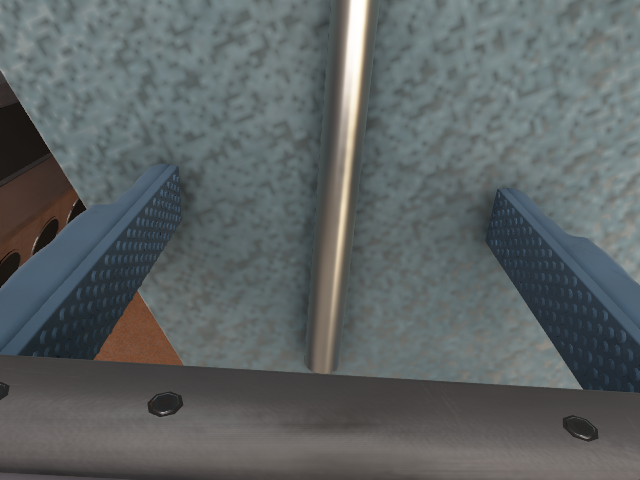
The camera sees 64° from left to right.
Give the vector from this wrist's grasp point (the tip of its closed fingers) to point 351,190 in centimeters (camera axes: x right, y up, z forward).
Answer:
(0.5, 0.4, -1.8)

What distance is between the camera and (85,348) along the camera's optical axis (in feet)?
0.409

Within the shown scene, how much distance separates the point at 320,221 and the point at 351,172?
2.3 cm

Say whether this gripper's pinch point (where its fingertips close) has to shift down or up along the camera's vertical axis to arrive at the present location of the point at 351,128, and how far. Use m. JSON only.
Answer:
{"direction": "up", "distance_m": 0.025}

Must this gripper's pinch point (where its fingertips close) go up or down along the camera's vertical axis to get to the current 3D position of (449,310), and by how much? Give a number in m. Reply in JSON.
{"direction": "down", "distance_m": 0.046}

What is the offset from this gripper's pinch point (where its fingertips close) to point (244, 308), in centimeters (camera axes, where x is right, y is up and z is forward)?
(-4.1, -4.5, 2.2)

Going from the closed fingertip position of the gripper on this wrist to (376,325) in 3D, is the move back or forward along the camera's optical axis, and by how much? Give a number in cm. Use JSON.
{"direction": "forward", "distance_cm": 2.5}

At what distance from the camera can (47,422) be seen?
67 millimetres

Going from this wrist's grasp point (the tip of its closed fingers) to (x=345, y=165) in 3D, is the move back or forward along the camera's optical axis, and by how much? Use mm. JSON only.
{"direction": "back", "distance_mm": 23}

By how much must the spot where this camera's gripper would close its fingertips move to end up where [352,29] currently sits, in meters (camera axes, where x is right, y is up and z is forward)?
(0.004, 0.053, -0.043)

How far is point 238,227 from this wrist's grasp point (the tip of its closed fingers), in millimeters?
42

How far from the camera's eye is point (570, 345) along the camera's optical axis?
0.140 meters

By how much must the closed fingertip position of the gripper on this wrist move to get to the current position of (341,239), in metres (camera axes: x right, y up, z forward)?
(0.002, -0.014, -0.010)

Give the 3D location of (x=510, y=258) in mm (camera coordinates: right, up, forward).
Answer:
(69, -7, 186)

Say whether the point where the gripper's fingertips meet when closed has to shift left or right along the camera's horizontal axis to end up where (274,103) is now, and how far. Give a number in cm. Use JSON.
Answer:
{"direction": "left", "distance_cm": 2.4}

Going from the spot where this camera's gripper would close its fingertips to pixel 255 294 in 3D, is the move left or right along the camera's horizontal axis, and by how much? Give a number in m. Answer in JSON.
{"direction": "left", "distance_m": 0.035}

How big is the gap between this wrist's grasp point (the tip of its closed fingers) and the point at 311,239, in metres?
0.019

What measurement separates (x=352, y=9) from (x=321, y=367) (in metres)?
0.143

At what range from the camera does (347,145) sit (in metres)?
0.181
